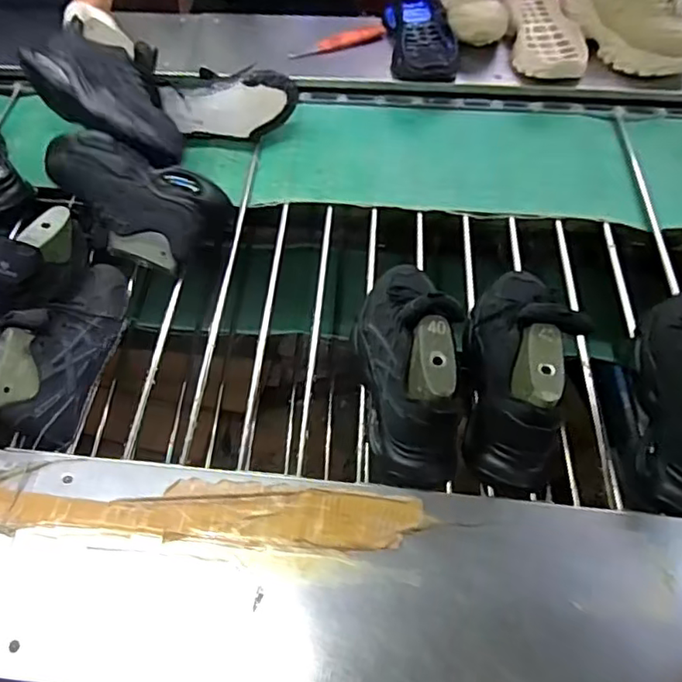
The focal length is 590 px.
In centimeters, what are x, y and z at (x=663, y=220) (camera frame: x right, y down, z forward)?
(51.1, -18.5, 107.8)

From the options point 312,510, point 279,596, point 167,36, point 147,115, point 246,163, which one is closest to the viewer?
point 279,596

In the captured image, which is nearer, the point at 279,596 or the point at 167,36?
the point at 279,596

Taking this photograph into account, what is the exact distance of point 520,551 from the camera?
0.62 metres

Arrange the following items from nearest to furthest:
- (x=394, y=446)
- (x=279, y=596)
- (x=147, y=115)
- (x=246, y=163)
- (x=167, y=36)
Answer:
1. (x=279, y=596)
2. (x=394, y=446)
3. (x=147, y=115)
4. (x=246, y=163)
5. (x=167, y=36)

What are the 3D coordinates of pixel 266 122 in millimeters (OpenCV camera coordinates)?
(-143, -395, 1137)

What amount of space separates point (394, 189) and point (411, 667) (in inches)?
29.78

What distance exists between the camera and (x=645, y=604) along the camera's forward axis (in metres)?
0.60

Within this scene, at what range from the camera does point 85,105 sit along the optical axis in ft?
2.92

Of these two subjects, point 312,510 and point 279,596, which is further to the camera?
point 312,510

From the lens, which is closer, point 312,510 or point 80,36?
point 312,510

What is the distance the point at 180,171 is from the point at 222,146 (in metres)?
0.24

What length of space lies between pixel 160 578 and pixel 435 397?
332 millimetres

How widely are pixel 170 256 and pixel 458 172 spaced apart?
0.53 meters

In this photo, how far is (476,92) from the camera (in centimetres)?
128.3

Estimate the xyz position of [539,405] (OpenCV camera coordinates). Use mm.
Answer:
(194, 68, 619)

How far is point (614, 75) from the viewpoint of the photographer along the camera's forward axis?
4.291 feet

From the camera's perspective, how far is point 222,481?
0.63 meters

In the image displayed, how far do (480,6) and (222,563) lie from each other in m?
1.20

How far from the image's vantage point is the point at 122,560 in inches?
21.75

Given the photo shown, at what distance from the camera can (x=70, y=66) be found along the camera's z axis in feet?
3.08

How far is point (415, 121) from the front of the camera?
1.18 meters

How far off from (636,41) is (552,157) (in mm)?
307
